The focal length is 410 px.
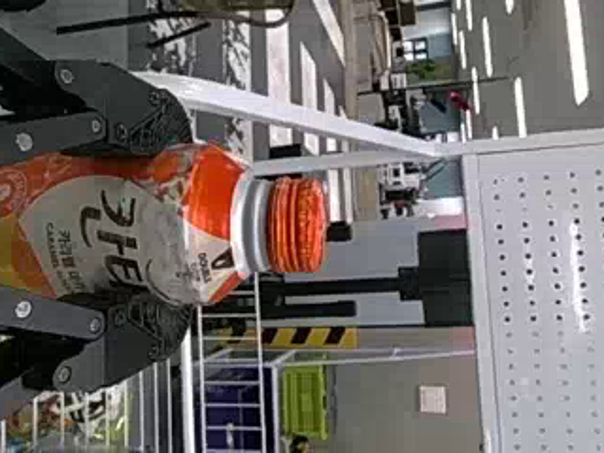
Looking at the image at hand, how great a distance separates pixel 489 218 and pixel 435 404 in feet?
5.96

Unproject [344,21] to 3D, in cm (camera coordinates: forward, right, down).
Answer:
(658.6, 69.9, -334.0)

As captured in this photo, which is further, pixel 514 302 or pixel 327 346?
pixel 327 346

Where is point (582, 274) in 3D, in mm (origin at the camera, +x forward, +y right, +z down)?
(384, 280, 48)

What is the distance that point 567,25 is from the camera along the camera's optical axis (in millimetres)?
3619

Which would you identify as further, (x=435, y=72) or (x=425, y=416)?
(x=435, y=72)

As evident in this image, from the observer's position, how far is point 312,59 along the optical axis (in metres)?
4.78

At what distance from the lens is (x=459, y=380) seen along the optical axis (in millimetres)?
1909

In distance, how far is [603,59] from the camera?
3098mm

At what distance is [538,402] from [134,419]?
1.557 ft

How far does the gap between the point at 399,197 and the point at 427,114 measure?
1788 millimetres

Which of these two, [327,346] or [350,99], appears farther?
[350,99]

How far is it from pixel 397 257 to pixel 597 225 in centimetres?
162.3

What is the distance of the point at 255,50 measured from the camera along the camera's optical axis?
317.6 centimetres

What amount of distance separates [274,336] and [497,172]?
190.4 cm

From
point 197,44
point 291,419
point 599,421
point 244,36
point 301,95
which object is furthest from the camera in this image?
point 301,95

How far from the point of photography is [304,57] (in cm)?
449.4

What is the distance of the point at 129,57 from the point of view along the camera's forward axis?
186.5cm

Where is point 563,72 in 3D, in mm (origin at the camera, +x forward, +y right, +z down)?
(3901, 2650, -1563)

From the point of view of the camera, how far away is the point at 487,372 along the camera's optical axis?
40.6 centimetres

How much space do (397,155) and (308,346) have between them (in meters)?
1.78

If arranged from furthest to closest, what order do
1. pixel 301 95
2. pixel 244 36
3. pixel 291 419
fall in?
pixel 301 95, pixel 244 36, pixel 291 419

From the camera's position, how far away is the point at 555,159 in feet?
1.30
